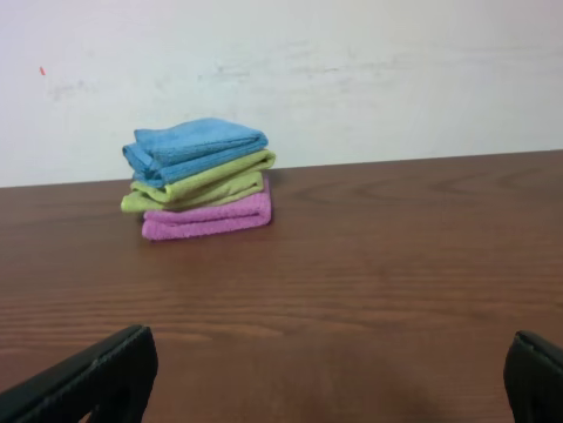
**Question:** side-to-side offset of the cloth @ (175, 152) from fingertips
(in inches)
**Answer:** For the cloth @ (175, 152): 6.8 in left.

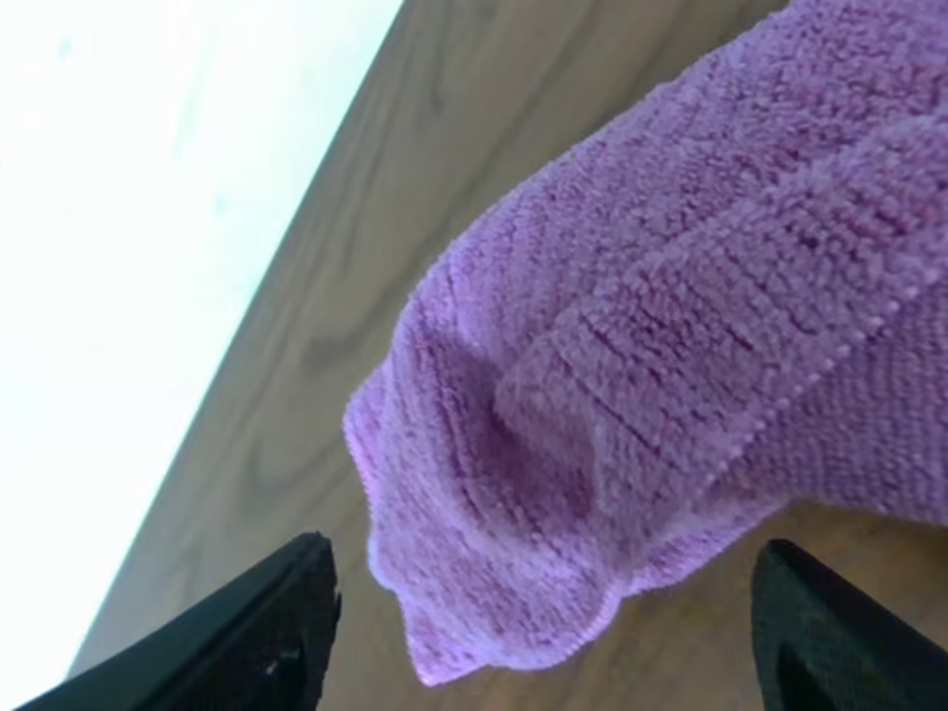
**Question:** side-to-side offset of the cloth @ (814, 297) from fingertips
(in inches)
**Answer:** For the cloth @ (814, 297): 1.5 in right.

